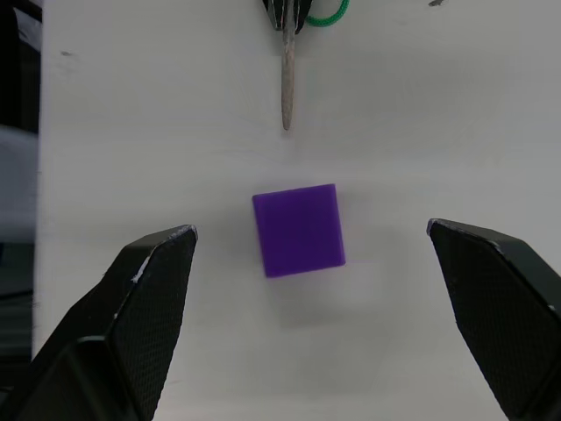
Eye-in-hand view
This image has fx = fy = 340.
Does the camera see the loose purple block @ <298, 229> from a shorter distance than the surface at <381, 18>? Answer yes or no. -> yes
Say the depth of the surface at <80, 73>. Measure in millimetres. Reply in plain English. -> The estimated depth of the surface at <80, 73> from the camera is 135 mm.
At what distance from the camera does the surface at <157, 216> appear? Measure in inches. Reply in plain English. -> In this image, the depth of the surface at <157, 216> is roughly 5.1 in.
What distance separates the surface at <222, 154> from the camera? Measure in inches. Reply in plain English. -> The surface at <222, 154> is at a depth of 5.3 in.
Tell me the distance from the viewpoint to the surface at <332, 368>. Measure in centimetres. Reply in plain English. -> The camera sees the surface at <332, 368> at a depth of 12.3 cm.
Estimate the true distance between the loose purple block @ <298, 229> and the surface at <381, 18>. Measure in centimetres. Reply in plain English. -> The distance from the loose purple block @ <298, 229> to the surface at <381, 18> is 9.9 cm.
